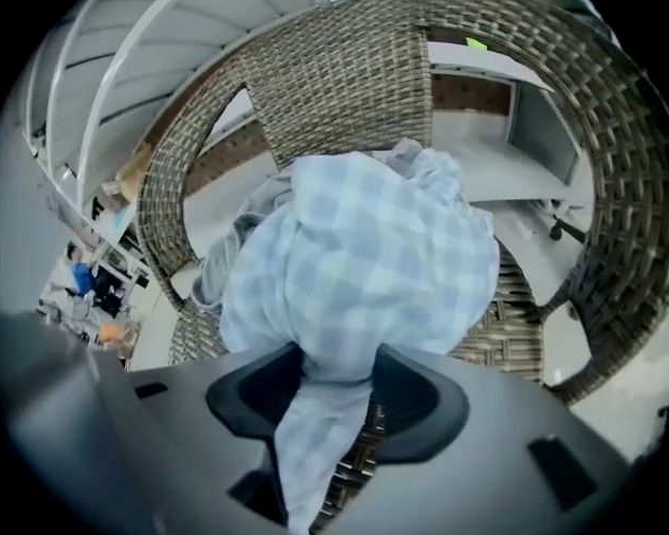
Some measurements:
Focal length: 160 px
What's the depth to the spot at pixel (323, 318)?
~3.1 inches.
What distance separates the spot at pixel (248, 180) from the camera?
~40.9 inches.
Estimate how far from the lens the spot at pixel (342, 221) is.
~3.4 inches.
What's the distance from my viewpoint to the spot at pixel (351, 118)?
~7.2 inches.
